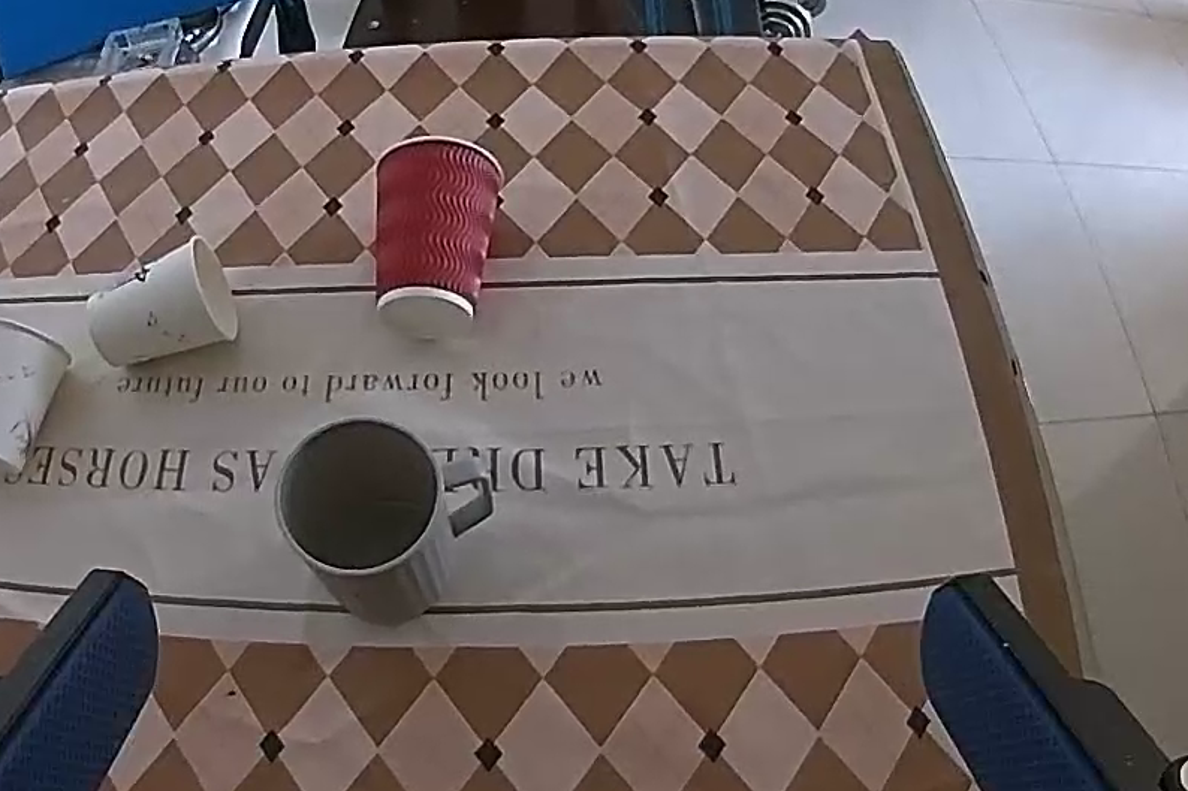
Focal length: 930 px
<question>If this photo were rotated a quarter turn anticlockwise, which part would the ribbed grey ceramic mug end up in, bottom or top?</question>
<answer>Bottom</answer>
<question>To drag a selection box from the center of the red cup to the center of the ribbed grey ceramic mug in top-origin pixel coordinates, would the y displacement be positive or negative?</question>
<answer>Positive</answer>
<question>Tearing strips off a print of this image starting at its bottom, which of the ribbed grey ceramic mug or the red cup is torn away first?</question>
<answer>The ribbed grey ceramic mug</answer>
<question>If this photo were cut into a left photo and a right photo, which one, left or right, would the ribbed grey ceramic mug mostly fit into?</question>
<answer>Left</answer>
